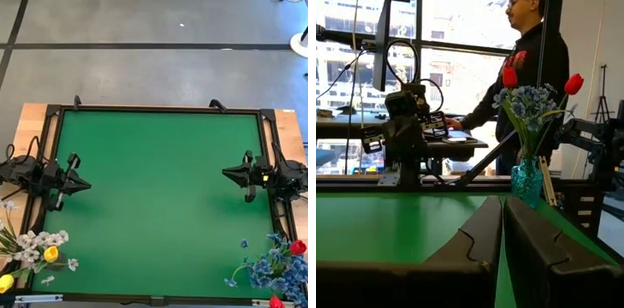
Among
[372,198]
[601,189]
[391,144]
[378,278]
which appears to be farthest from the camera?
[601,189]

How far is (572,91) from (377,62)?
0.84m

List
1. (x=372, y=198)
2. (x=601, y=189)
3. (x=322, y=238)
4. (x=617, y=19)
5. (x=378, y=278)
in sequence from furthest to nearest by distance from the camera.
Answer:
(x=617, y=19) → (x=601, y=189) → (x=372, y=198) → (x=322, y=238) → (x=378, y=278)

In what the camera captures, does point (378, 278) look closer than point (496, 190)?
Yes

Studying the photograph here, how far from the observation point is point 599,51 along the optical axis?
338.7 cm

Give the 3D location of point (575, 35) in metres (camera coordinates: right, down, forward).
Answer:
(1.280, -1.435, 3.318)

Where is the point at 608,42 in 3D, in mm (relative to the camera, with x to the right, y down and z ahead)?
(1695, -1369, 3343)

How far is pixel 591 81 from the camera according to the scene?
3.46m

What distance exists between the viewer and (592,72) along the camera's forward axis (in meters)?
3.44

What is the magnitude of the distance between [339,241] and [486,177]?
0.48m

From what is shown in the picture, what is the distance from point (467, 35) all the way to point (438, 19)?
402 mm

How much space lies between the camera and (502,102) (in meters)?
0.67

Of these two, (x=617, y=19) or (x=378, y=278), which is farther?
(x=617, y=19)

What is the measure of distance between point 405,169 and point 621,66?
347.0cm

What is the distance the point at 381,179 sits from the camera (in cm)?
79.2

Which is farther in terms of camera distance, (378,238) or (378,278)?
(378,238)

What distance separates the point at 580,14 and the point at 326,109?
318.7 centimetres

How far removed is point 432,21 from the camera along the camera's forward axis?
3.44 meters

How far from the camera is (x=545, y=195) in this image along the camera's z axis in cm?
75.6

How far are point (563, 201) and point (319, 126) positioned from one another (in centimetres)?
88.9

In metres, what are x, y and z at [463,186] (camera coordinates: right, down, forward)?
(-0.018, 0.092, 0.792)

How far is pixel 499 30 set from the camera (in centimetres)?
362.0

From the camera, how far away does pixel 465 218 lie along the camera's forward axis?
0.61 metres
